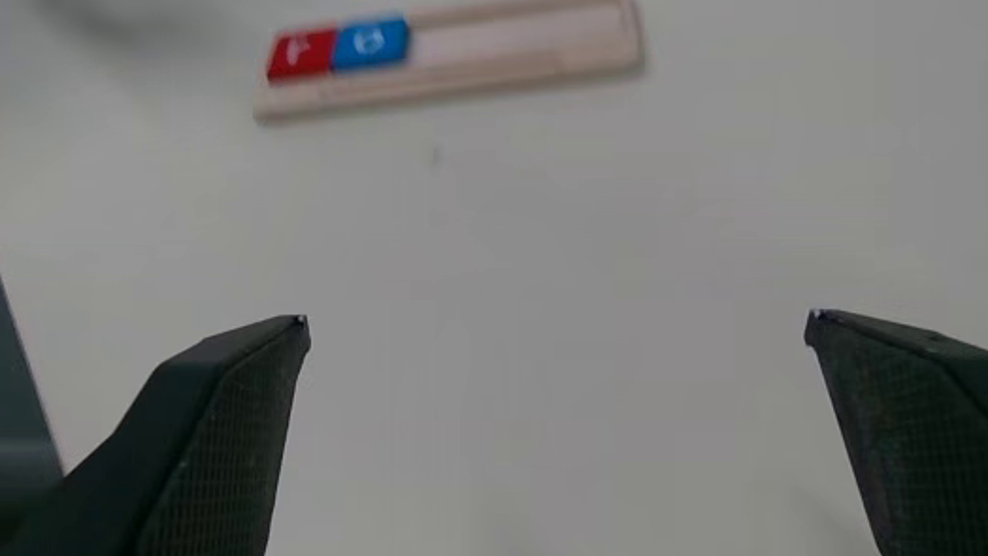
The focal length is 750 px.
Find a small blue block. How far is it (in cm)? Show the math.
Pixel: (378, 42)
Endpoints: (335, 50), (407, 37)
Size in pixels = sqrt((407 - 335)^2 + (50 - 37)^2) = 73 px
Physical size ≈ 3.3 cm
Distance = focal length * physical size / size in pixels = 750 * 3.3 / 73 = 33.9 cm
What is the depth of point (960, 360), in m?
0.074
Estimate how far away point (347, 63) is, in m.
0.317
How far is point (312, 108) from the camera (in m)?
0.309
